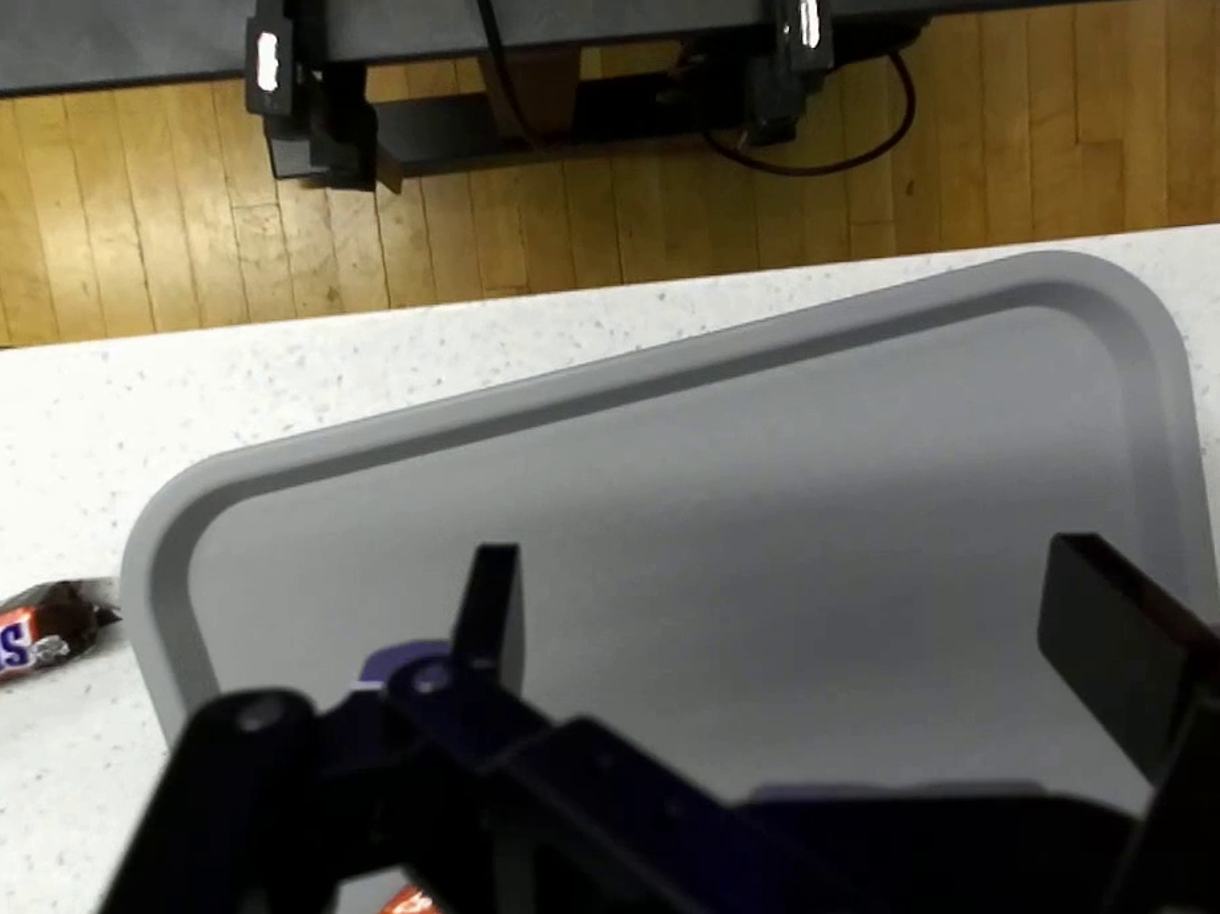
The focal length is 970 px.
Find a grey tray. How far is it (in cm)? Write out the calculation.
Location: (784, 487)
Endpoints: (147, 508), (1208, 532)
Size in pixels = √((1208 - 147)² + (532 - 508)²) = 1061 px
True size ≈ 40.3 cm
Distance = focal length · true size / size in pixels = 970 · 40.3 / 1061 = 36.8 cm
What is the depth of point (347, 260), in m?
1.236
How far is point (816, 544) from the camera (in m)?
0.388
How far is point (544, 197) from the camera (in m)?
1.228
